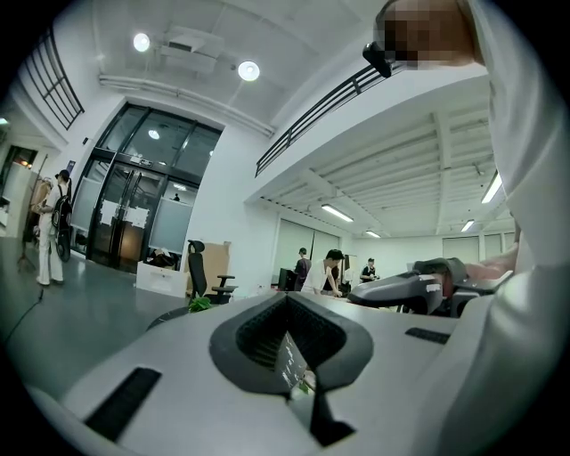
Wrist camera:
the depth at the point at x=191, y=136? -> 120.3 inches
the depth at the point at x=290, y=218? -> 174.5 inches
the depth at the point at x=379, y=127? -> 37.6 inches
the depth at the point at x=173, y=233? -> 107.7 inches
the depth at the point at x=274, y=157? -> 116.6 inches
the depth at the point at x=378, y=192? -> 95.9 inches
